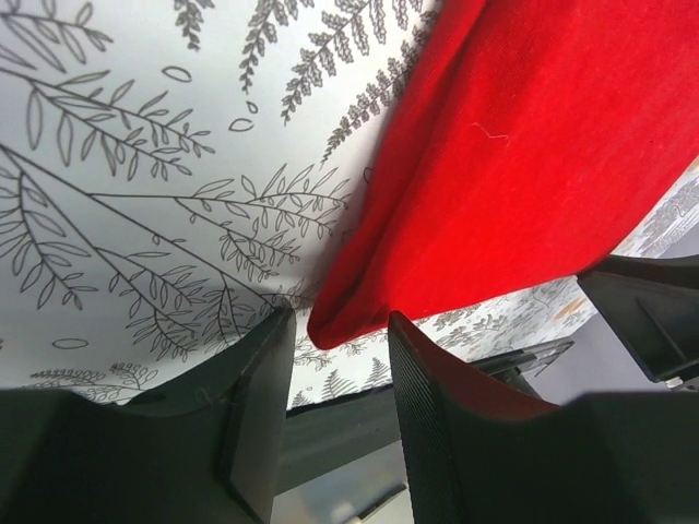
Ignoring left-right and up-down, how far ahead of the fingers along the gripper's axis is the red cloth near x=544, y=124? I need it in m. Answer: ~0.044 m
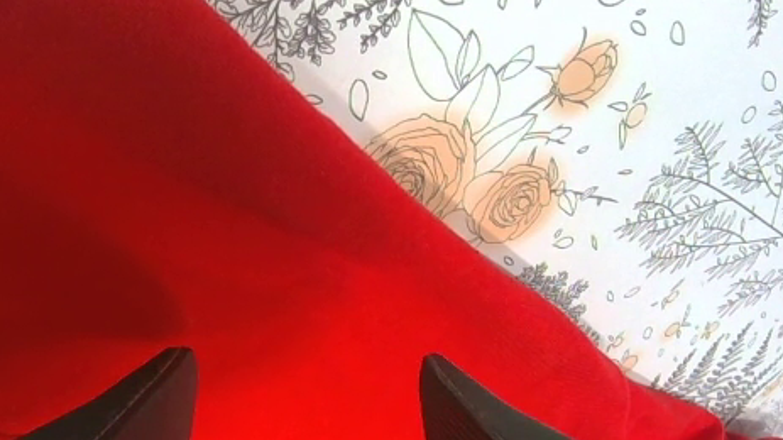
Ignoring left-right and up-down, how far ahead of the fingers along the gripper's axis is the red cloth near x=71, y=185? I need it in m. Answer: ~0.009 m
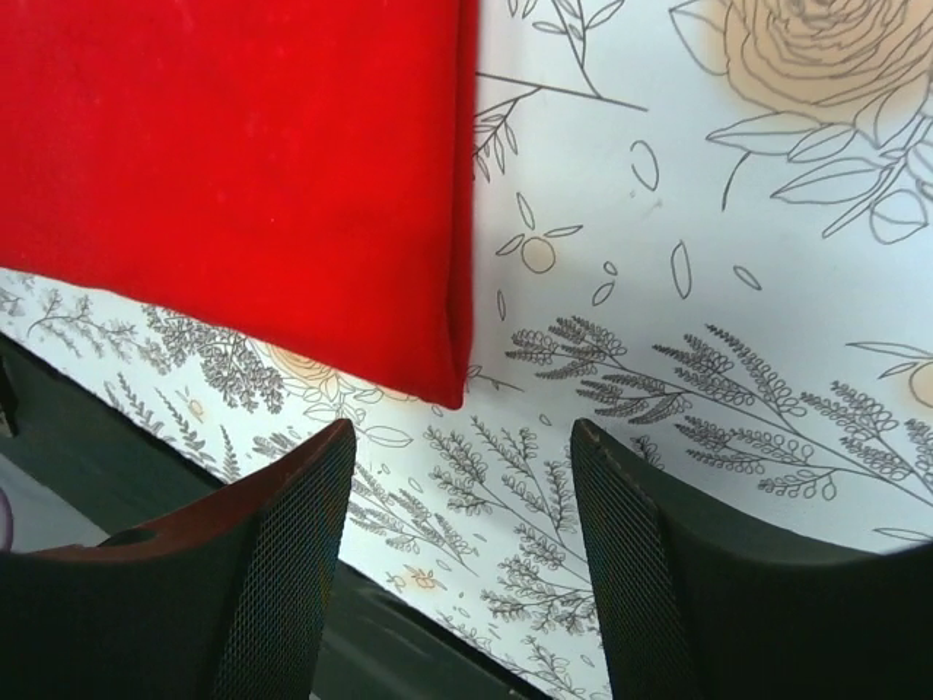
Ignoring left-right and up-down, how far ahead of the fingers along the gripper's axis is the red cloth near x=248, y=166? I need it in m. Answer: ~0.063 m
